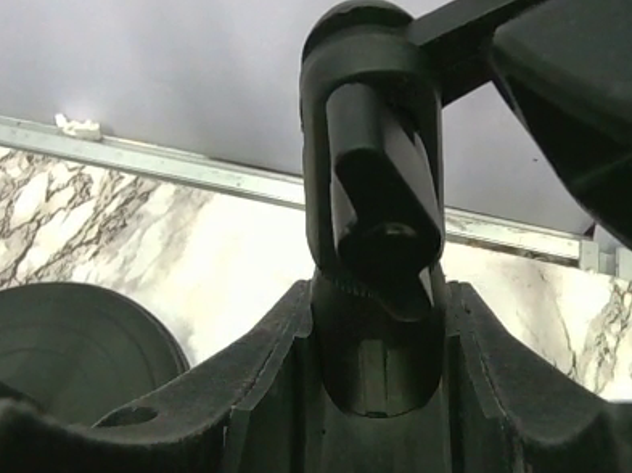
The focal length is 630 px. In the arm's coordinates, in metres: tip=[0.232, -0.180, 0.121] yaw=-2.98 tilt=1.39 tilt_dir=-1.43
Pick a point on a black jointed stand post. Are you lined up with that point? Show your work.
Black jointed stand post: pixel (377, 197)
Spot straight below the gripper: (387, 299)
Error right in the picture ≈ -0.005 m
Error up in the picture ≈ -0.011 m (measured parallel to the ground, though from here the point appears above the landing spot)
Picture right, in the arm's axes = (cos(yaw), sin(yaw)) = (cos(-2.98), sin(-2.98)) = (-0.987, -0.161)
Picture up, in the arm's axes = (-sin(yaw), cos(yaw)) = (0.161, -0.987)
Move = error right × picture right + error up × picture up = -0.005 × (-0.987, -0.161) + (-0.011) × (0.161, -0.987) = (0.003, 0.012) m
New position = tip + move = (0.232, -0.180) + (0.003, 0.012) = (0.235, -0.168) m
Length of the move = √(0.003² + 0.012²) = 0.012 m
Lined up (within 0.02 m)? 0.012 < 0.02, so yes
